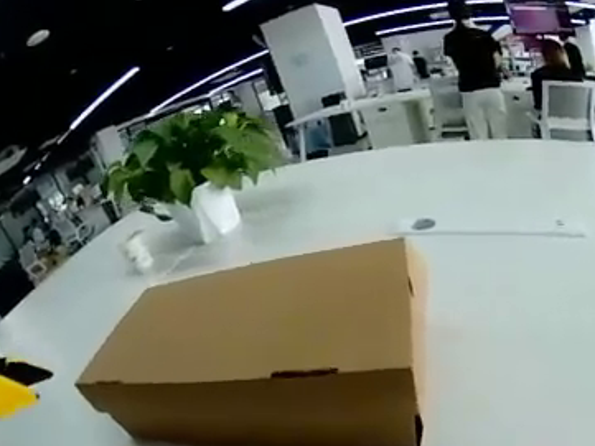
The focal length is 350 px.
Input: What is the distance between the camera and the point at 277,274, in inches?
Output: That's 11.8 in.
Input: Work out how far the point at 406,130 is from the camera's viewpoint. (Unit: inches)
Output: That's 118.7 in.
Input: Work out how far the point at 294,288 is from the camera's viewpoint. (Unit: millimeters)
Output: Depth: 267 mm.
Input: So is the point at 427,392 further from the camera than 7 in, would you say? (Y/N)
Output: Y
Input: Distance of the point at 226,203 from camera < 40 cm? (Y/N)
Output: N
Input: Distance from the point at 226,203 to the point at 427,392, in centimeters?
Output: Estimated: 61.4 cm.
